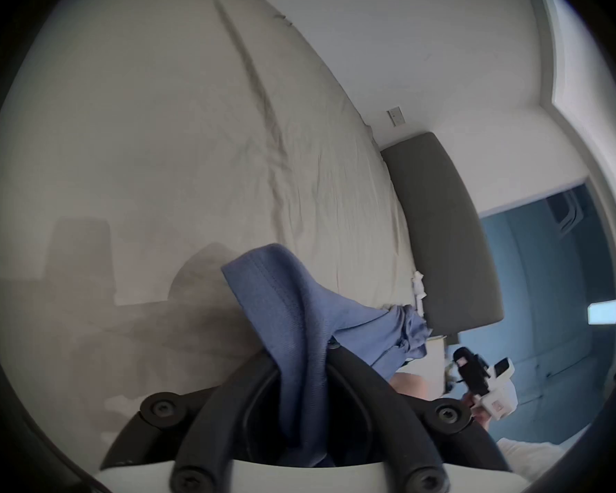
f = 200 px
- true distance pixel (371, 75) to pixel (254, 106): 123.8 cm
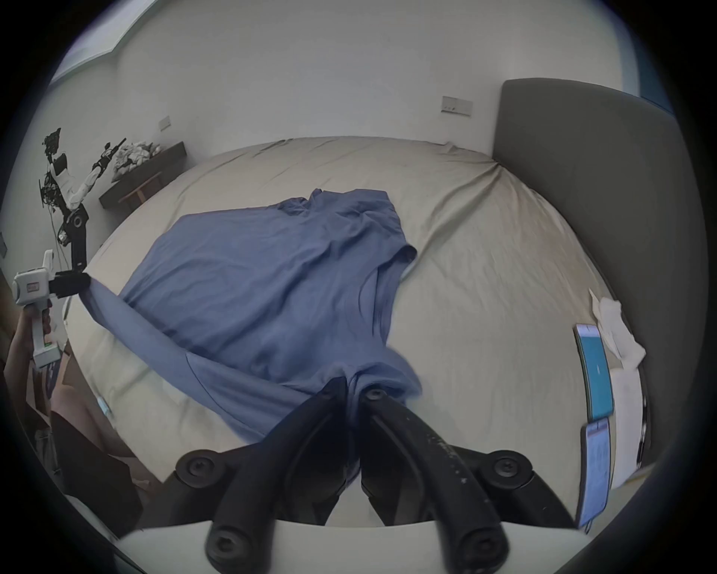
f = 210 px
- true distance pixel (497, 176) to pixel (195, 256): 103.7 cm
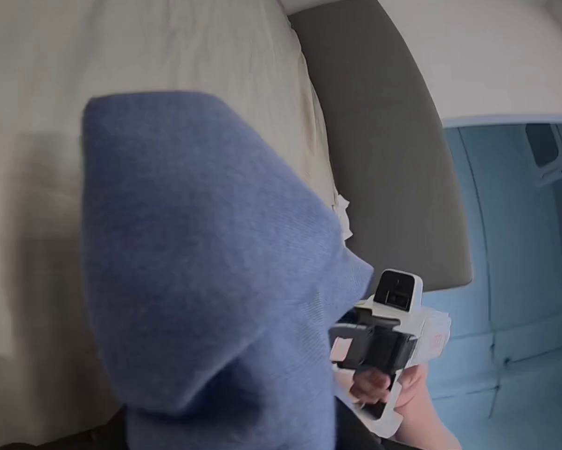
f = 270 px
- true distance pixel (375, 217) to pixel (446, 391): 366.3 cm
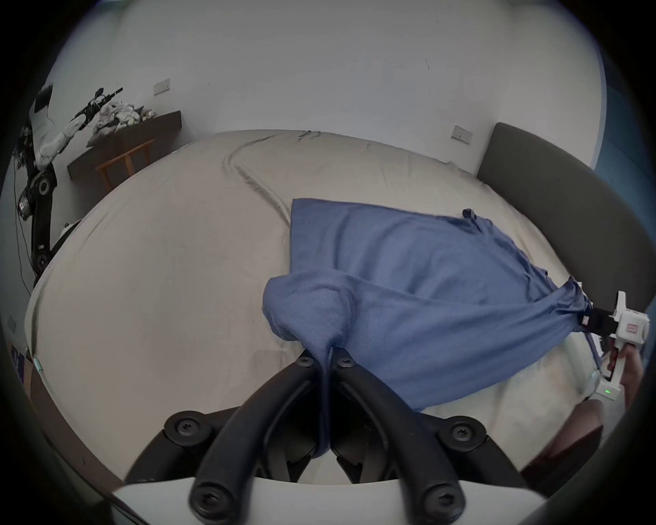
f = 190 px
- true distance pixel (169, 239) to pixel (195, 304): 16.9 cm
